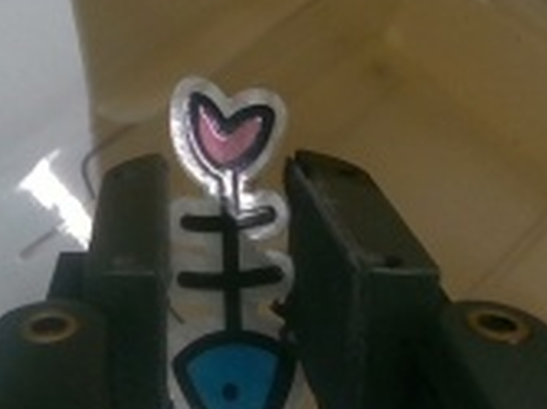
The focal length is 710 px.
Less than 0.15 m from the camera: is that where the surface at 316,44 is? Write 1 for yes and 0 for no.
=> 0
the depth at the surface at 158,328? (Unit: m)
=> Its depth is about 0.077 m.
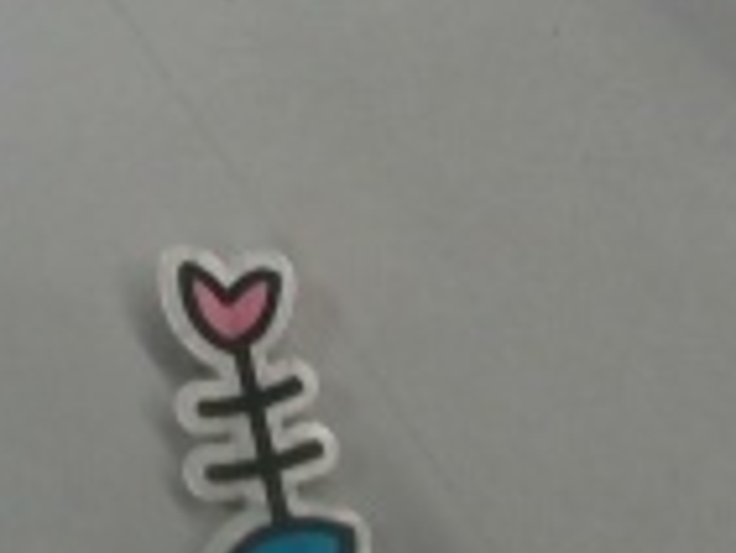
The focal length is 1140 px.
Less than 0.07 m from the camera: is that where the surface at 602,430 is? Write 1 for yes and 0 for no.
=> 0
the depth at the surface at 597,112? (Unit: m)
=> Its depth is about 0.180 m.
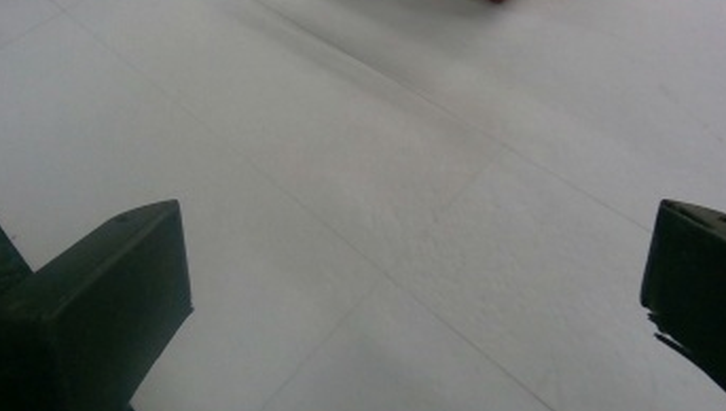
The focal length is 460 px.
Less than 0.7 m from the camera: is that where the surface at 51,47 is? Write 1 for yes and 0 for no.
=> 1
the depth at the surface at 515,5? (Unit: m)
=> Its depth is about 0.286 m.
